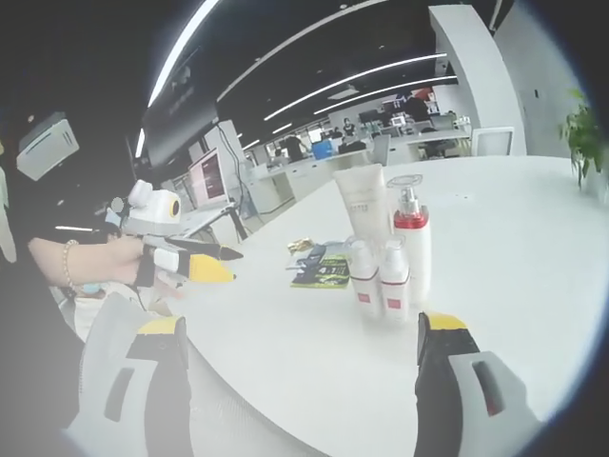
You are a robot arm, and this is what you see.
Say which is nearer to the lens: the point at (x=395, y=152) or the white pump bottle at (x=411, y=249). the white pump bottle at (x=411, y=249)
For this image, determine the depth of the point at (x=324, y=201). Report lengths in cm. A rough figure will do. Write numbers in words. eighty-three centimetres
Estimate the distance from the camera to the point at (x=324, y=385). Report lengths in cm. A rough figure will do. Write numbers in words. eighteen centimetres
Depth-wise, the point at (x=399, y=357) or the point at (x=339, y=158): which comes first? the point at (x=399, y=357)
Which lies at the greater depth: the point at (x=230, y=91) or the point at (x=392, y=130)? the point at (x=392, y=130)
